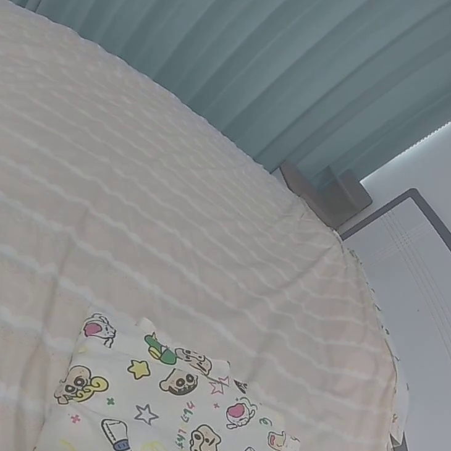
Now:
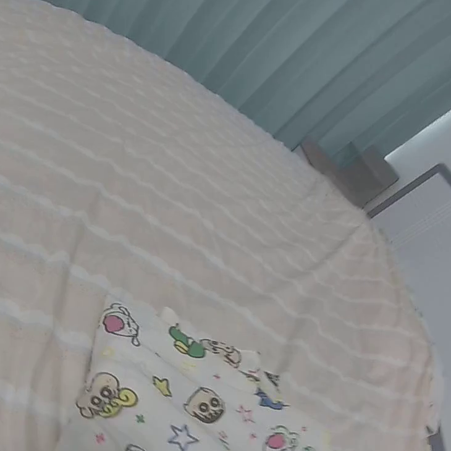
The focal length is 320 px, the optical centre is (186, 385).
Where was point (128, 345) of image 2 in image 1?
[102, 346]
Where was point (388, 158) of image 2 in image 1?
[363, 182]
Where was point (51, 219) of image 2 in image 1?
[42, 233]
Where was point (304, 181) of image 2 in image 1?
[280, 203]
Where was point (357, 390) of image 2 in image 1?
[322, 401]
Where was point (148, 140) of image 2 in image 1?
[134, 161]
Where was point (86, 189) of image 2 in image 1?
[75, 206]
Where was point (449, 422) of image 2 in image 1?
[413, 434]
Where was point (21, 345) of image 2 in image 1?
[12, 347]
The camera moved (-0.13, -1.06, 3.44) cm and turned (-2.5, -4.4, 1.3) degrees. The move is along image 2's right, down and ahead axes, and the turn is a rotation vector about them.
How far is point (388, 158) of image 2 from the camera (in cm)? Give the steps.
Same point in image 1: (363, 182)
Lens distortion: too large to triangulate
Depth ≈ 124.0 cm
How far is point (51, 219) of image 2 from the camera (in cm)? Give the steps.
Same point in image 1: (42, 233)
Lens distortion: too large to triangulate
Depth ≈ 33.2 cm
